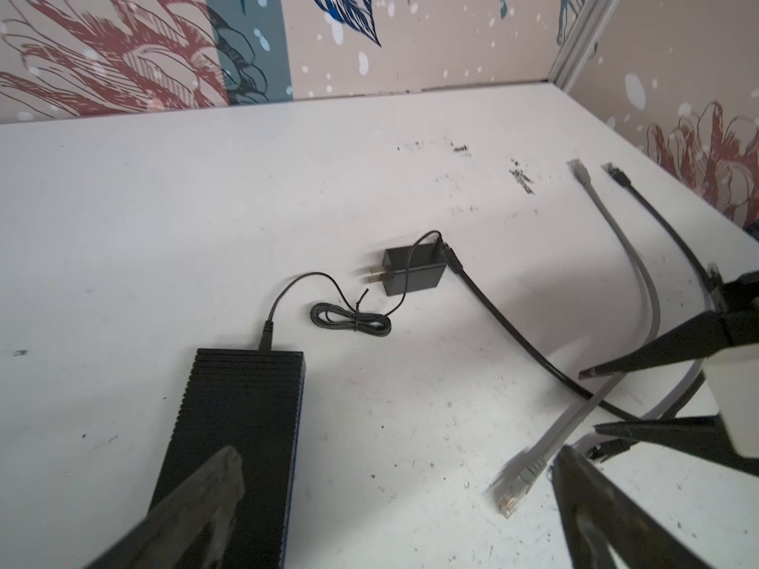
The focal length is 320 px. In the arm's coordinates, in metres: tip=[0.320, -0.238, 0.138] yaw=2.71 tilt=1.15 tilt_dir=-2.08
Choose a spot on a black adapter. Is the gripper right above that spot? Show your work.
Black adapter: at (414, 275)
Where the gripper would land: (352, 507)
Gap right in the image ≈ 0.039 m
Gap up in the image ≈ 0.150 m
Image right, in the arm's axes = (cos(yaw), sin(yaw)) = (cos(2.71), sin(2.71)) = (-0.908, 0.418)
Image up, in the arm's axes = (-sin(yaw), cos(yaw)) = (-0.418, -0.908)
Move = gap right · image right + gap up · image up = 0.039 · (-0.908, 0.418) + 0.150 · (-0.418, -0.908) = (-0.098, -0.120) m
Target = tip + move = (0.320, -0.238) + (-0.098, -0.120) = (0.222, -0.358) m
Distance to move = √((-0.098)² + (-0.120)²) = 0.155 m
Lined up (within 0.02 m)? 0.155 ≥ 0.02, so no
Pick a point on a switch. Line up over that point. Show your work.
Switch: at (236, 418)
Where the gripper would land: (352, 507)
Gap right in the image ≈ -0.071 m
Gap up in the image ≈ 0.038 m
Image right, in the arm's axes = (cos(yaw), sin(yaw)) = (cos(2.71), sin(2.71)) = (-0.908, 0.418)
Image up, in the arm's axes = (-sin(yaw), cos(yaw)) = (-0.418, -0.908)
Move = gap right · image right + gap up · image up = -0.071 · (-0.908, 0.418) + 0.038 · (-0.418, -0.908) = (0.049, -0.064) m
Target = tip + move = (0.320, -0.238) + (0.049, -0.064) = (0.369, -0.302) m
Distance to move = √(0.049² + (-0.064)²) = 0.081 m
Lined up already (within 0.02 m)? 0.081 ≥ 0.02, so no
